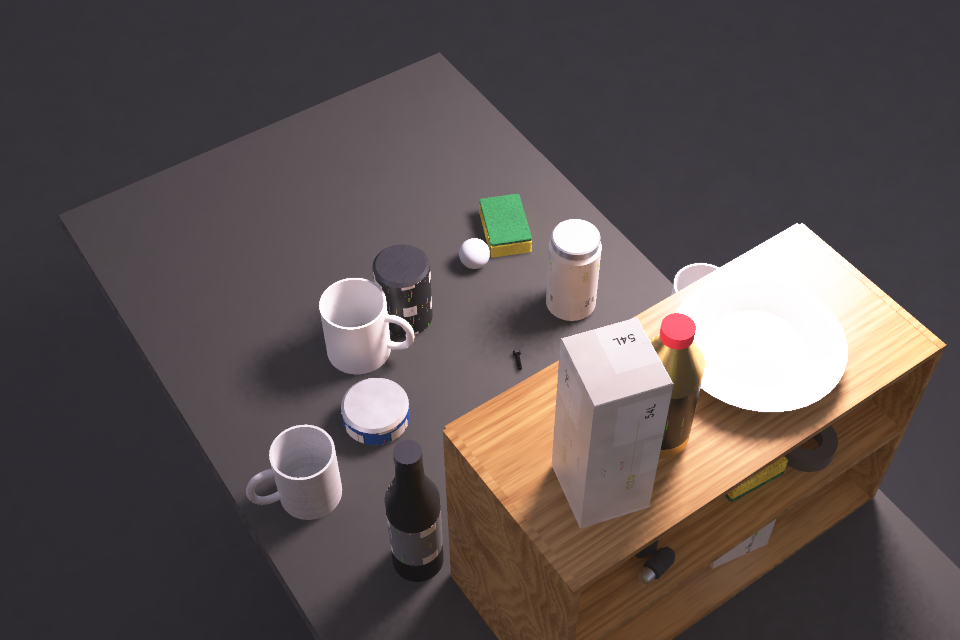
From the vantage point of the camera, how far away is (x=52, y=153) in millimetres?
2903

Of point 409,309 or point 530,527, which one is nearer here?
point 530,527

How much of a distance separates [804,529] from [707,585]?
14.2cm

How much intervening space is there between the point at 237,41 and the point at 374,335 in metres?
1.832

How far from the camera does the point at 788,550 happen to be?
1429mm

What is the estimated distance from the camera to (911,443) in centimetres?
237.5

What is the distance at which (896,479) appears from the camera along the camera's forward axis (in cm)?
232.5

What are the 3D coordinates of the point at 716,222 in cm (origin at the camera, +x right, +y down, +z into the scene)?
(53.0, -21.9, 274.6)

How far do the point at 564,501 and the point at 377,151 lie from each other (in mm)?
879

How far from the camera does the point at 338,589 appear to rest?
1412 millimetres

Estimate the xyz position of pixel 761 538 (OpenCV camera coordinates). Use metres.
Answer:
(0.325, 0.252, 1.412)

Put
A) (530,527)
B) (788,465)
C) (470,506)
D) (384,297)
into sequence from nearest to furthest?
(530,527) < (470,506) < (788,465) < (384,297)

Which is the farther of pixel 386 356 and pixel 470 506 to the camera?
pixel 386 356

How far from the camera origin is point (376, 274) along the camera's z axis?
1.570 meters

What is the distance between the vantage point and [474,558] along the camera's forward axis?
1301 mm

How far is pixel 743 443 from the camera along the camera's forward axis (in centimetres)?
117.4

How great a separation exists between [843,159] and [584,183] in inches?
24.22
